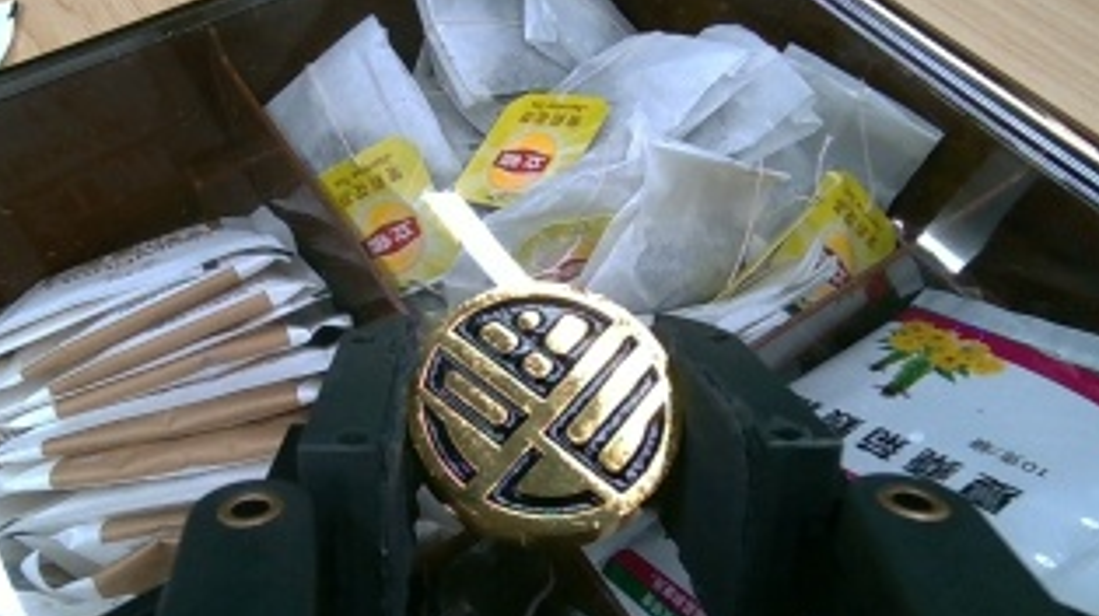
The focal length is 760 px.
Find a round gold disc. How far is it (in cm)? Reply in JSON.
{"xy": [544, 407], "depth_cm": 8.2}
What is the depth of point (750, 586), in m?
0.073
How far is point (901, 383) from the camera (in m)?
0.145
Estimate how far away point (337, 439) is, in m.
0.072
